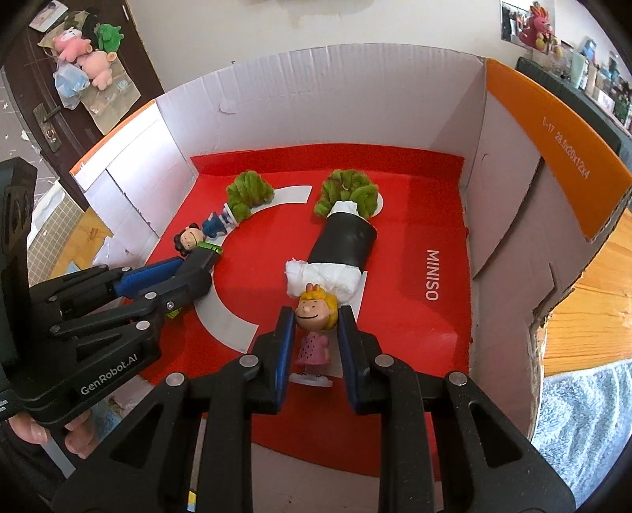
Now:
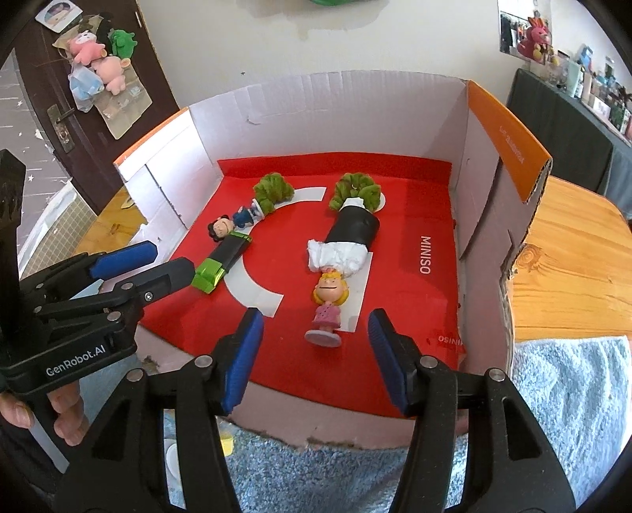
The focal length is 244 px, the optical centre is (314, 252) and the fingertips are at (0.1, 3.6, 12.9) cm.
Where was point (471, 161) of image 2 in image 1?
[490, 157]
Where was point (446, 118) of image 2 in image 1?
[459, 102]
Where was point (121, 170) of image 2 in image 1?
[78, 179]
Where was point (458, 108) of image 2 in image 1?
[473, 91]
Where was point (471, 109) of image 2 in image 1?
[490, 93]
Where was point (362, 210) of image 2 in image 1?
[354, 217]
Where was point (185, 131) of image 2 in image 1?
[151, 127]
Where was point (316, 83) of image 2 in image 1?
[298, 61]
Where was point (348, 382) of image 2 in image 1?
[336, 437]
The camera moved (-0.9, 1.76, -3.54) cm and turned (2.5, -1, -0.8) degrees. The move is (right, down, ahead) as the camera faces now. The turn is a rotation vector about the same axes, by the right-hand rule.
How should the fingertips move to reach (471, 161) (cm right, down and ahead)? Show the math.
Match in image 1: (490, 157)
Lens distortion: too large to triangulate
Depth by eye: about 14.6 cm
Right of the camera: about 11.8 cm
Down from the camera: about -6.7 cm
From the fingertips = (right, down, depth) - fingertips = (11.8, -6.7, 14.6) - (0.1, 3.6, 12.9) = (11.7, -10.3, 1.7) cm
Between the fingers? no
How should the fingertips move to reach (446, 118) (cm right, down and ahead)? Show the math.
Match in image 1: (459, 102)
Lens distortion: too large to triangulate
Depth by eye: about 15.2 cm
Right of the camera: about 10.6 cm
Down from the camera: about -10.7 cm
From the fingertips = (right, down, depth) - fingertips = (10.6, -10.7, 15.2) - (0.1, 3.6, 12.9) = (10.5, -14.3, 2.3) cm
Between the fingers? no
